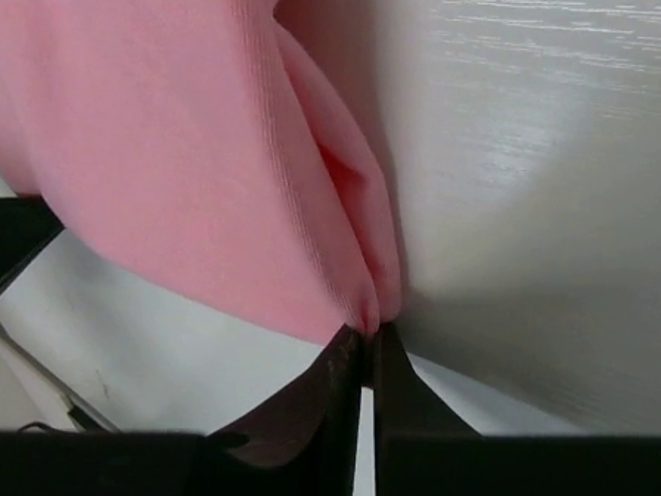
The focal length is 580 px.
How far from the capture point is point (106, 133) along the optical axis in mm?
183

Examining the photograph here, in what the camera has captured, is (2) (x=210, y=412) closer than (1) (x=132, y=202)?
No

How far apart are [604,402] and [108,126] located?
0.153m

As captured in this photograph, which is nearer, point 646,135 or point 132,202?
point 646,135

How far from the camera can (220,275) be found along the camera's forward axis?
0.179 meters

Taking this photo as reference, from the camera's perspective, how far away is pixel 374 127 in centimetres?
11.6

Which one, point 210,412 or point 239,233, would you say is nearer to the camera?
point 239,233

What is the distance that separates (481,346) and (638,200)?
0.053 m

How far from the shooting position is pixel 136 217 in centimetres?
20.0

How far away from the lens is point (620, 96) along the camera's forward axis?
7.9cm

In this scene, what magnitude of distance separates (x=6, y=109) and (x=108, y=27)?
4.49 inches

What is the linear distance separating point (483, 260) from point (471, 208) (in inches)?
0.46

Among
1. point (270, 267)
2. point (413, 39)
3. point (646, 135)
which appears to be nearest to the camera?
point (646, 135)

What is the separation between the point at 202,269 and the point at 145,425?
0.926ft

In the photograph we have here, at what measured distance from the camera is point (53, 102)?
0.197m

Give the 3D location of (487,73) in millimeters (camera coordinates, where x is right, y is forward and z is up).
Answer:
(25, 92, 28)

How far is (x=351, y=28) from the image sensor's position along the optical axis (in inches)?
4.23

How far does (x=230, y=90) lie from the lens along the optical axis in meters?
0.120

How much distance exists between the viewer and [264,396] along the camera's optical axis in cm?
23.3

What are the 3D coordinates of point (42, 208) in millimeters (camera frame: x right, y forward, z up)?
(-125, 266, 17)

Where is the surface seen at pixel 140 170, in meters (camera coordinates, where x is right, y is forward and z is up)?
(-0.056, 0.179, 0.023)

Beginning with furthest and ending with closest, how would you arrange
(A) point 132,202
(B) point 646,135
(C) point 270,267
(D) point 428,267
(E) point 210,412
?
(E) point 210,412 → (A) point 132,202 → (C) point 270,267 → (D) point 428,267 → (B) point 646,135
